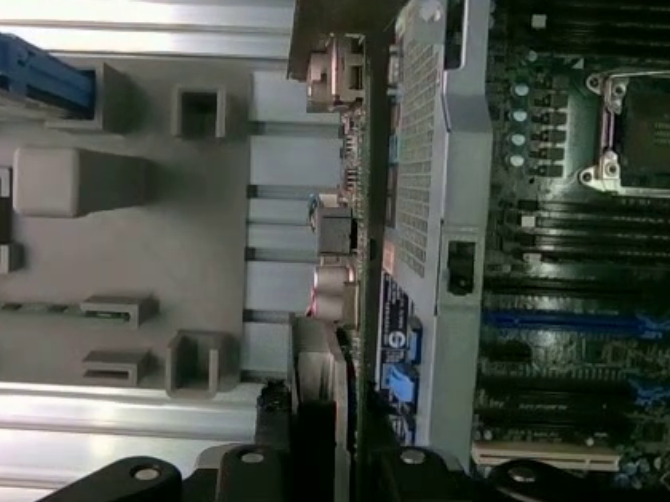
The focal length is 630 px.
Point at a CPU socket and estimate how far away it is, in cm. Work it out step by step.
Location: (667, 123)
Edges: (665, 72), (665, 196)
Span in pixels = 196 - 72 = 124 px
Physical span: about 7.3 cm
Distance = focal length * physical span / span in pixels = 630 * 7.3 / 124 = 37.1 cm
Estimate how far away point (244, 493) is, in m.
0.09
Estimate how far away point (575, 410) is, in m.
0.38
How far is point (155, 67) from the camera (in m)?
0.39
